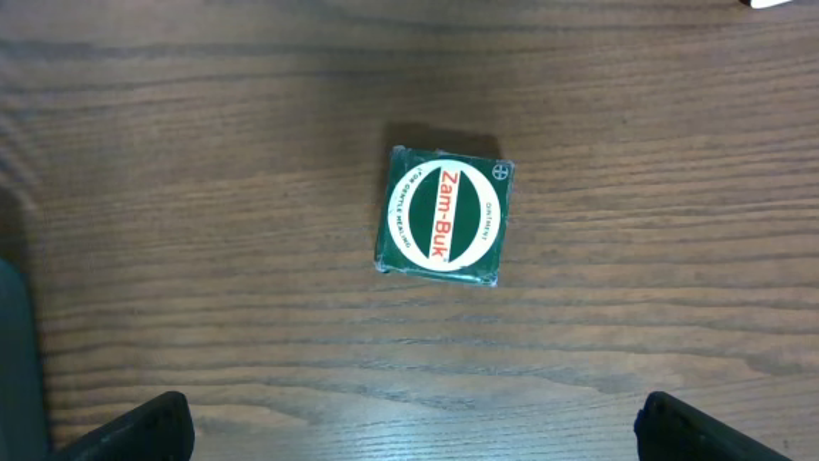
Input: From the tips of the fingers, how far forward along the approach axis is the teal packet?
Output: 14.2 centimetres
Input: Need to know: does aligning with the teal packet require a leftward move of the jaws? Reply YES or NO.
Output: NO
